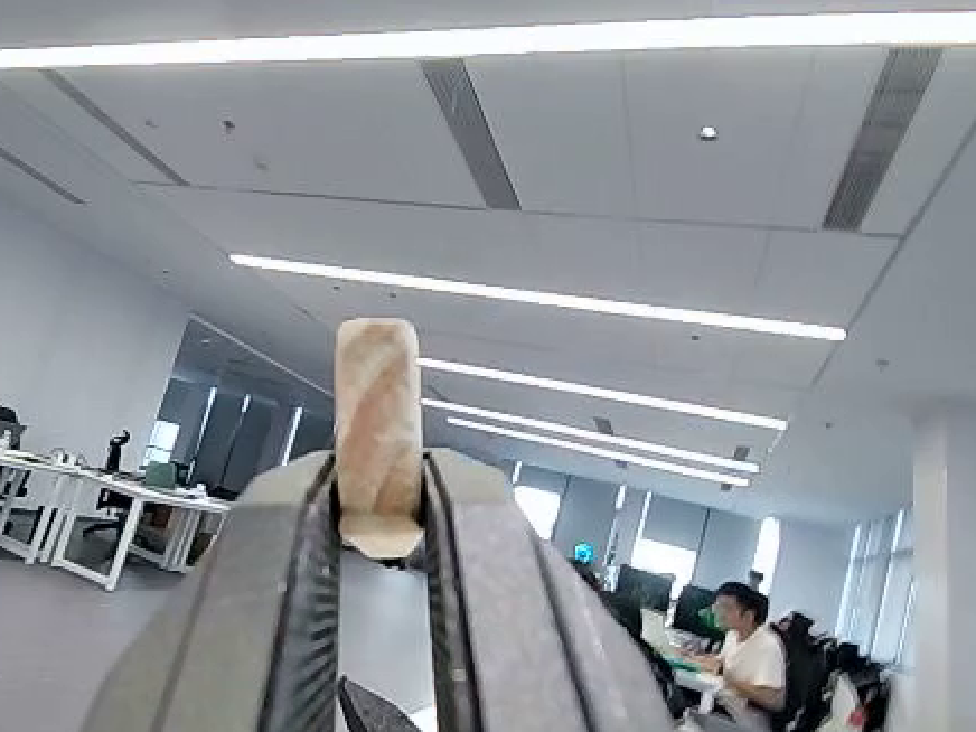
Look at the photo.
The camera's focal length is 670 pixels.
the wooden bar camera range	0.096 m.
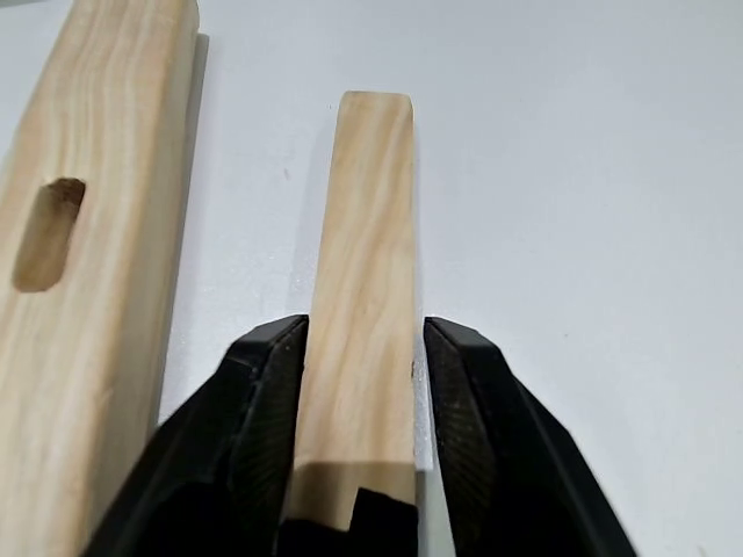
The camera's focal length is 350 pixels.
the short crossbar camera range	0.092 m.
